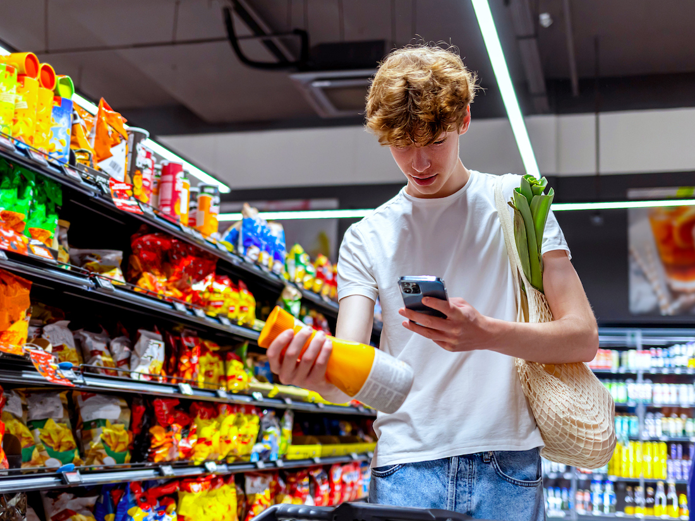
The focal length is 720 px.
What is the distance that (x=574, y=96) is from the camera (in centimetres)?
894

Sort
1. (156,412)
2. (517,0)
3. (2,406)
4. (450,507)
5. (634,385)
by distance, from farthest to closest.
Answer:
(634,385) > (517,0) > (156,412) > (2,406) > (450,507)

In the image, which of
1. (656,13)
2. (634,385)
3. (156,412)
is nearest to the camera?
(156,412)

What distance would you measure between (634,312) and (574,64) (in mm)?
3223

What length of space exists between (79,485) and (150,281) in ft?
3.17

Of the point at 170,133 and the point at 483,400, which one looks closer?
the point at 483,400

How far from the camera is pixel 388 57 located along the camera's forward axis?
1.50m

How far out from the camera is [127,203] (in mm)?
3056

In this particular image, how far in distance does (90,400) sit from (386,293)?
198cm

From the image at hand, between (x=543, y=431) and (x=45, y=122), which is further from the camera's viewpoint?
(x=45, y=122)

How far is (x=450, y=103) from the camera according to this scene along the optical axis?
137 centimetres

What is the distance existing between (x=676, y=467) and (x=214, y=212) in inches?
279

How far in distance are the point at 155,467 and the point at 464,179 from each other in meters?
2.30

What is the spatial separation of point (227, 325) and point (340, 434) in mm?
2373

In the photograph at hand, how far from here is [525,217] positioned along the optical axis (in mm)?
1437

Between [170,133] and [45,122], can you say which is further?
[170,133]

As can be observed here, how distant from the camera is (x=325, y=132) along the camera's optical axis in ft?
32.1

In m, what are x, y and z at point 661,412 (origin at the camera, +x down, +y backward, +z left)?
(1.90, -8.89, -3.93)

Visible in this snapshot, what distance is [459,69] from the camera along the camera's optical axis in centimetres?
141

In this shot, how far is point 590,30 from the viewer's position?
25.1 ft

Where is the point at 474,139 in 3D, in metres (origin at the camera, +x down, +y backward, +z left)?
(-1.57, -9.30, -1.65)

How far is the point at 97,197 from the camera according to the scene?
292 cm

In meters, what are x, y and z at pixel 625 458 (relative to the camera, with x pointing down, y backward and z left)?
(2.41, -8.64, -3.38)
